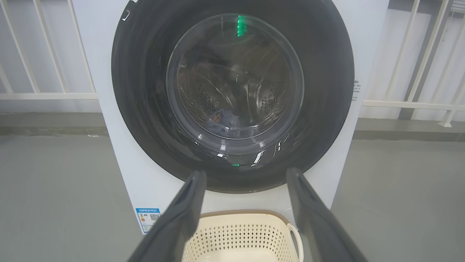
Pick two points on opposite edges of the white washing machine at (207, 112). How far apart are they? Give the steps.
Physical size ≈ 57.0 cm
Edges: (103, 112), (358, 112)
Apparent size = 358 − 103 = 255 px
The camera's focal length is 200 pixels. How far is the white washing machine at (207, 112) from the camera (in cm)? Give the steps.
Depth = focal length × physical size ÷ apparent size = 200 × 57.0 ÷ 255 = 44.7 cm
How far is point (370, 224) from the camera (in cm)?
68.5
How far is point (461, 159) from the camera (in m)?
1.121
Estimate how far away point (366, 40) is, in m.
0.399
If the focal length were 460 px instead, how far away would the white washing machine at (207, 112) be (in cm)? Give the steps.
Depth = focal length × physical size ÷ apparent size = 460 × 57.0 ÷ 255 = 102.8 cm
